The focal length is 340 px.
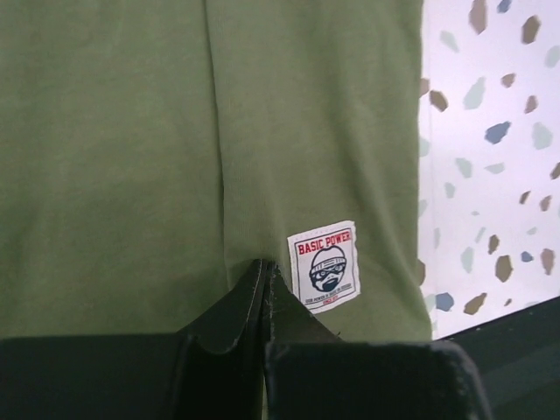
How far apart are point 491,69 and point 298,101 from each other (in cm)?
12.0

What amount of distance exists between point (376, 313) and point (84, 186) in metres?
0.154

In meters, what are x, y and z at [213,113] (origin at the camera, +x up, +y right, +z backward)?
(0.043, -0.031, -0.148)

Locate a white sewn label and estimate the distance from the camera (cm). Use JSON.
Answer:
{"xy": [324, 265], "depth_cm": 17.3}

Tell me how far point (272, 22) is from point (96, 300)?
0.142m

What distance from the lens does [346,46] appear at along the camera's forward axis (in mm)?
159

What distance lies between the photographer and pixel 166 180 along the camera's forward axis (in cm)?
14.6

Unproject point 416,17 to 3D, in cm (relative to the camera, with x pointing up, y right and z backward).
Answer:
(9.7, 6.5, -16.8)

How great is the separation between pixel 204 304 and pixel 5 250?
8.1 cm

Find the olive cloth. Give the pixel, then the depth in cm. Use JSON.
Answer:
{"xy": [131, 131], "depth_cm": 13.9}

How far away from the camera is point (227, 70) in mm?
145

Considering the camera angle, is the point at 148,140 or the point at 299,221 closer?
the point at 148,140

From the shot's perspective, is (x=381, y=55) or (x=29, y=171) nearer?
(x=29, y=171)

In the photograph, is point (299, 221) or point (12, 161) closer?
point (12, 161)

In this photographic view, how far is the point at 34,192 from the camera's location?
0.430 ft

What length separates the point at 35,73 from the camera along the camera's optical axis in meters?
0.126

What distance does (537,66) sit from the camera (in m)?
0.203

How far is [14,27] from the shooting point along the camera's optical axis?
12.1 centimetres

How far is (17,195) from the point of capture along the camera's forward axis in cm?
12.9
